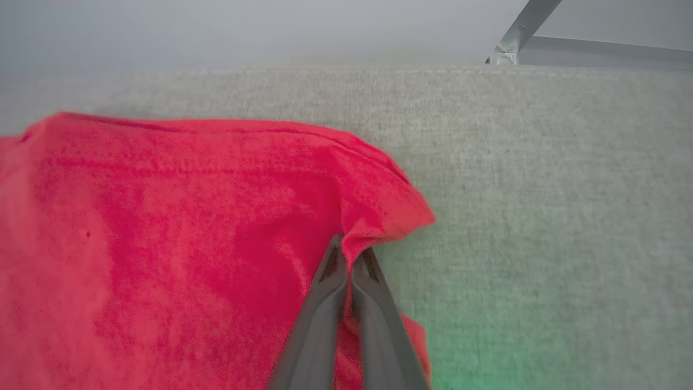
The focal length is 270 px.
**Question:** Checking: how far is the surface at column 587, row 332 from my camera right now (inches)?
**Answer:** Roughly 3.6 in.

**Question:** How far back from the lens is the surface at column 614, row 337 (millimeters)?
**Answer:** Its depth is about 90 mm.

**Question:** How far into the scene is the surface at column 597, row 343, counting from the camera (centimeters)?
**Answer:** The depth is 9.0 cm.

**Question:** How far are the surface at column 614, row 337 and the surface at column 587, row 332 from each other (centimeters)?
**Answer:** Estimated: 1.0 cm.

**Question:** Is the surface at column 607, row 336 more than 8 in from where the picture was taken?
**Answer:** Nope

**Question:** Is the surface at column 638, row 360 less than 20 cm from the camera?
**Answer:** Yep

